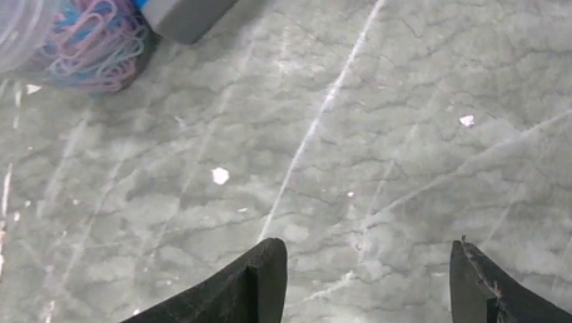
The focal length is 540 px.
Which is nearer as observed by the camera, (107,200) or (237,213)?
(237,213)

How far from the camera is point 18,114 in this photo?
0.918 ft

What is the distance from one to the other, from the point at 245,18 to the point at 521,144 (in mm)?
118

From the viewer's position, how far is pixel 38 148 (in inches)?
10.69

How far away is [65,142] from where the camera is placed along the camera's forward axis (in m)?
0.26

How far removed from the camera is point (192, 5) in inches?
8.48

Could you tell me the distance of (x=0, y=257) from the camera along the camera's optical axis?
0.907ft

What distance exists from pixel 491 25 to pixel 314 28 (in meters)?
0.07

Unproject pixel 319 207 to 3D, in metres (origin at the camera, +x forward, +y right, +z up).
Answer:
(0.197, 0.013, -0.017)

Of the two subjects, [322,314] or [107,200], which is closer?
[322,314]

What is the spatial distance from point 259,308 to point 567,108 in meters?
0.11

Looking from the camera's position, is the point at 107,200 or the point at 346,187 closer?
the point at 346,187

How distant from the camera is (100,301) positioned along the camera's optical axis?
244 mm

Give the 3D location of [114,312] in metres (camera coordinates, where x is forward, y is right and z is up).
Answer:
(0.240, -0.070, -0.063)

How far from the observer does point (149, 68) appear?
24.3 centimetres

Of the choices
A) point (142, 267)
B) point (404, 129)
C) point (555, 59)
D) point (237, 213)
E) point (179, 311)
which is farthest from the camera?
point (142, 267)

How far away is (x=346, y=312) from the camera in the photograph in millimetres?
188

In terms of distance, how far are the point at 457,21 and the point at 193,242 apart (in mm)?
131

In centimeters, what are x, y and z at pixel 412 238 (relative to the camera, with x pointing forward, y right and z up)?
(17.9, 4.3, -2.6)

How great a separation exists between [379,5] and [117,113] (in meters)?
0.12

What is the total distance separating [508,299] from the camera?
0.298 ft

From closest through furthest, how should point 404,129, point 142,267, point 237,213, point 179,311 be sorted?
point 179,311
point 404,129
point 237,213
point 142,267
